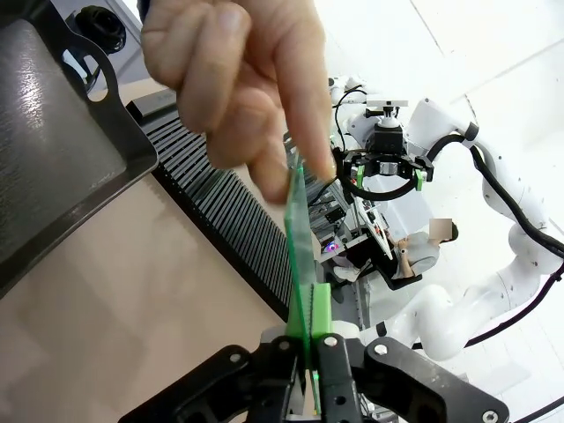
1. Pixel [376, 22] or pixel [486, 365], farther from camera? Tell me briefly.
I think pixel [376, 22].
2. Which one is closer up, pixel [376, 105] or pixel [320, 337]? Tell me briefly.
Pixel [320, 337] is nearer.
3. For my depth test, please say which of pixel [149, 204] and pixel [393, 75] is the farther object. Tell me briefly.
I'd go with pixel [393, 75].
4. What is the depth value of pixel [499, 227], in cm? Tell me briefly.
Somewhere near 319 centimetres.
5. Quick check: how far is pixel [376, 105] from pixel [149, 204], in cm? Tell me briefly.
Around 41 centimetres, point to point.
